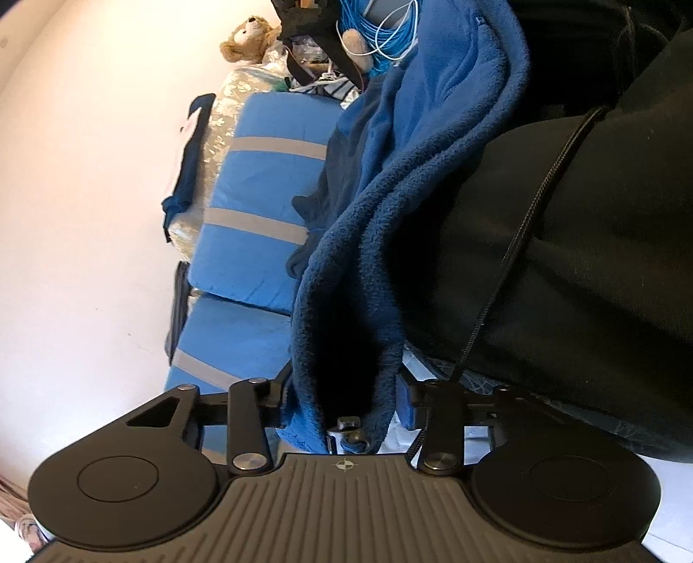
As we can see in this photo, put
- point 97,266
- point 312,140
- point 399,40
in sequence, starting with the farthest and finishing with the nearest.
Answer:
point 97,266, point 312,140, point 399,40

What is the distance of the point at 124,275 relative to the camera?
94.5 cm

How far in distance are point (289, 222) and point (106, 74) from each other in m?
1.16

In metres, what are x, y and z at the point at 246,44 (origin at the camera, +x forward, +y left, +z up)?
(0.861, 0.335, 0.885)

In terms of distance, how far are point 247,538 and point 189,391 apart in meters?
0.06

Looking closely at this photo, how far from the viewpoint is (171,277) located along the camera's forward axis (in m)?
0.99

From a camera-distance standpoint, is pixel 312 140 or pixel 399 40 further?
pixel 312 140

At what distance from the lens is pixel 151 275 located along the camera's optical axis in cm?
97.2

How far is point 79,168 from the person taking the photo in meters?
0.86

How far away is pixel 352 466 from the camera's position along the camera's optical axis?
0.199ft

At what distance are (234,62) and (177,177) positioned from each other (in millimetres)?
541

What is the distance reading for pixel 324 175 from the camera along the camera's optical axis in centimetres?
63.4

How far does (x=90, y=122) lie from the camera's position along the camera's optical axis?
0.86m

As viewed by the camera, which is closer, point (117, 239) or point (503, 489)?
point (503, 489)

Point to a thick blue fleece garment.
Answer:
(433, 182)

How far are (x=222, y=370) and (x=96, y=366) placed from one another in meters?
0.66

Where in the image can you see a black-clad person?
(585, 260)

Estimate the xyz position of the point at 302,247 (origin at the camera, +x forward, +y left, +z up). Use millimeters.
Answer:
(685, 84, 101)

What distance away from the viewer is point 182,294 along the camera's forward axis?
83.0 cm
